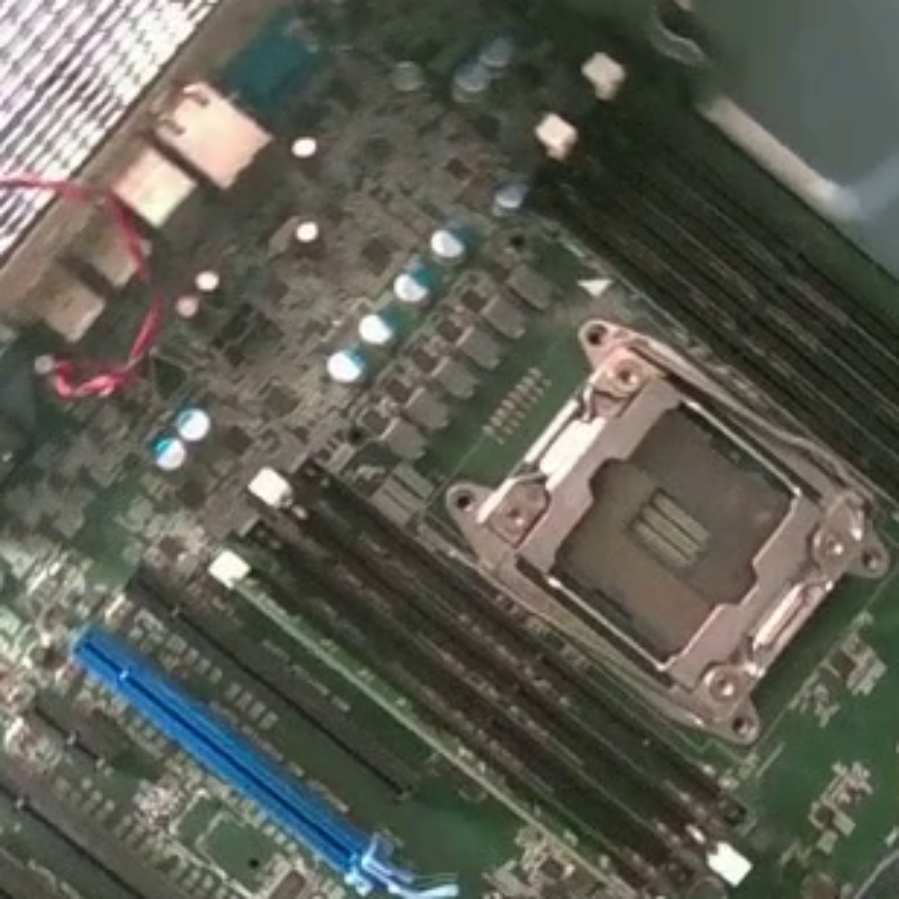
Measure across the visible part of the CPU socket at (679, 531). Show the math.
Physical size: about 8.3 cm
Opposite edges: (549, 429), (799, 626)
Size in the image = sqrt((799 - 549)^2 + (626 - 429)^2) = 318 px
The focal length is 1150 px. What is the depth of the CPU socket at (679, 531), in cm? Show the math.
Depth = focal length * physical size / size in the image = 1150 * 8.3 / 318 = 30.0 cm
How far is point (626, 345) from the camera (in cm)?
30.0
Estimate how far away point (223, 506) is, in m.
0.299
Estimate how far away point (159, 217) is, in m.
0.272
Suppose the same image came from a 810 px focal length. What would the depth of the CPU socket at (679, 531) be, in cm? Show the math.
Depth = focal length * physical size / size in the image = 810 * 8.3 / 318 = 21.1 cm
